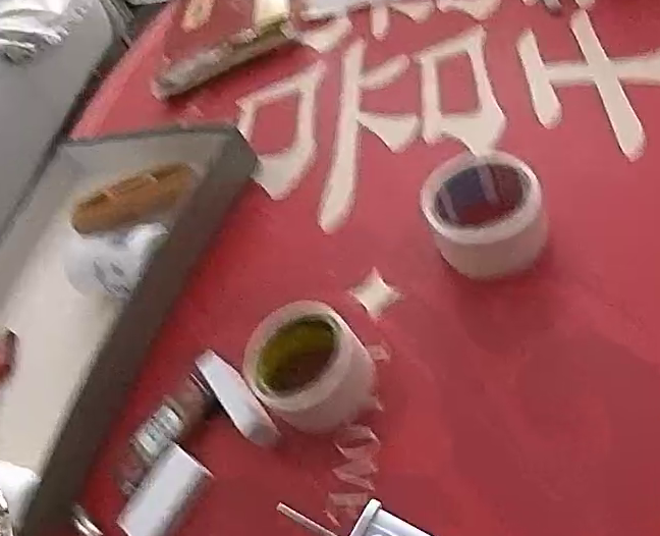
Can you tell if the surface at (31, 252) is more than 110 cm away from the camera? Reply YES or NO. NO
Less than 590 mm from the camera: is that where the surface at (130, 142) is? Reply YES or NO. YES
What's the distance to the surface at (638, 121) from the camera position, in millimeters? Around 308 mm
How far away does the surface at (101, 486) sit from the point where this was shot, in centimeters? Around 30.9 cm
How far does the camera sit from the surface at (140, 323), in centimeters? Around 34.0 cm
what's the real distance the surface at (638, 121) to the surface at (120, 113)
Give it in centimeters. Around 44.1 cm
